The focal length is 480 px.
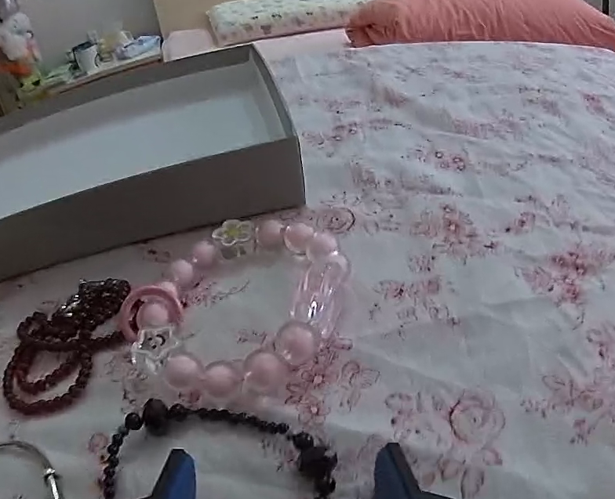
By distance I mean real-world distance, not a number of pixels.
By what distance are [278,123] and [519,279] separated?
16.1 cm

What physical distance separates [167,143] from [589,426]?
0.279 metres

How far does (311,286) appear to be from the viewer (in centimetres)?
17.3

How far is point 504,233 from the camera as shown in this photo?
7.71 inches

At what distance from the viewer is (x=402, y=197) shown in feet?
0.732

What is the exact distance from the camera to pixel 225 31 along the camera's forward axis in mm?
1655

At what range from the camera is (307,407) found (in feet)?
0.455

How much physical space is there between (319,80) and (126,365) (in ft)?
0.928

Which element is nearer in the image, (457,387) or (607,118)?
(457,387)

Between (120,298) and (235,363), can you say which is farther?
(120,298)

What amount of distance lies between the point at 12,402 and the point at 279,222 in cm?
13.6

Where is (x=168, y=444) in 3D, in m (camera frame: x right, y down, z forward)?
(-0.042, 0.058, 0.133)

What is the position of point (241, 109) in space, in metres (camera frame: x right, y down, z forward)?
(-0.045, -0.101, 0.332)

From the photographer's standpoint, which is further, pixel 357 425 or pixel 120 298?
pixel 120 298

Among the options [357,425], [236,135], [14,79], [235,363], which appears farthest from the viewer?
[14,79]

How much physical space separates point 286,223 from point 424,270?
66mm

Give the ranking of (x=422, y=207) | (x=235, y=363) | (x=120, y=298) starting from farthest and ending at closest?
(x=422, y=207) → (x=120, y=298) → (x=235, y=363)

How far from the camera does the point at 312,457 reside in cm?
12.3

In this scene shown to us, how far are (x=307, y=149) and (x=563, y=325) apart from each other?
0.555ft

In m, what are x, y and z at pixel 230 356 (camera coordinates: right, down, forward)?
(-0.026, 0.035, 0.158)

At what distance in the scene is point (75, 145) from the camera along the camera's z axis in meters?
0.334

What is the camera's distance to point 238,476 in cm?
12.3

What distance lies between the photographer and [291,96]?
34.5cm
